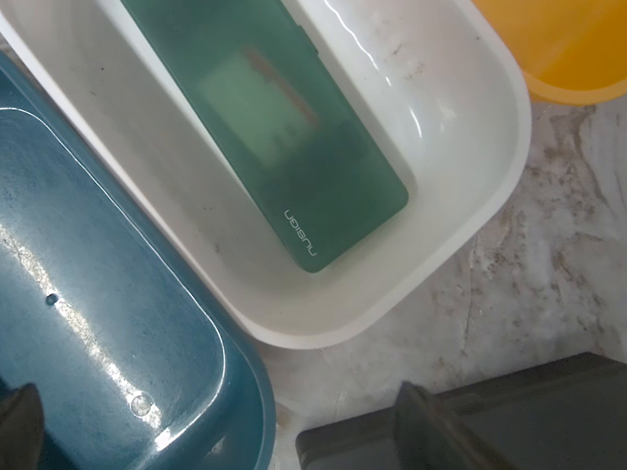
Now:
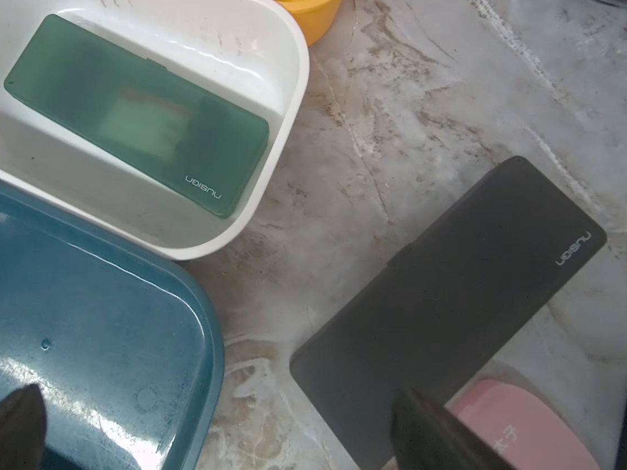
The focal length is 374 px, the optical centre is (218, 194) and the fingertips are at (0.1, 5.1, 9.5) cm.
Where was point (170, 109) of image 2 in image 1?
[299, 109]
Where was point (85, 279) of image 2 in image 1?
[117, 251]
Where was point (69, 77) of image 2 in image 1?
out of view
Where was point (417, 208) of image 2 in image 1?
[498, 352]
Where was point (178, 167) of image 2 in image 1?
[279, 190]
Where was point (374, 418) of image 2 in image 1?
out of view
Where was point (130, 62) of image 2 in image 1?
[274, 16]
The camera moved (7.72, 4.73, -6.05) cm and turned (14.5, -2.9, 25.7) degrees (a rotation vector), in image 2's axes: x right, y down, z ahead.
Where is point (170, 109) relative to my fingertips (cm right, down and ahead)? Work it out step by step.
Match in image 1: (299, 109)
Lens distortion: small
Corrected for the turn = (299, 109) rotated by (-14.5, 2.9, -25.7) degrees = (292, 172)
Parallax in x = 292 - 170 = 122 px
Pixels from centre = 292 - 218 = 74 px
Depth = (focal length * move right - pixels from centre * move ahead) / parallax = (374 * 7.72 - 74 * (-6.05)) / 122 = (2887.28 - (-447.7)) / 122 = 3334.98 / 122 = 27.3 cm
Right of the camera ~ -3.5 cm
Down from the camera ~ -5.8 cm
Offset = (right, down, depth) - fingertips = (-3.5, -5.8, 27.3) - (0.1, 5.1, 9.5) = (-3.6, -10.9, 17.8) cm
Between the fingers? no
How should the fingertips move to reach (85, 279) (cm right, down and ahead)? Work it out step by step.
Match in image 1: (117, 251)
Lens distortion: small
Corrected for the turn = (117, 251) rotated by (-14.5, 2.9, -25.7) degrees = (188, 388)
Parallax in y = 388 - 279 = 109 px
Pixels from centre = 388 - 194 = 194 px
Depth = (focal length * move down - pixels from centre * move ahead) / parallax = (374 * 4.73 - 194 * (-6.05)) / 109 = (1769.02 - (-1173.7)) / 109 = 2942.72 / 109 = 27.0 cm
Right of the camera ~ -9.7 cm
Down from the camera ~ 5.8 cm
Offset = (right, down, depth) - fingertips = (-9.7, 5.8, 27.0) - (0.1, 5.1, 9.5) = (-9.8, 0.7, 17.5) cm
Between the fingers? no
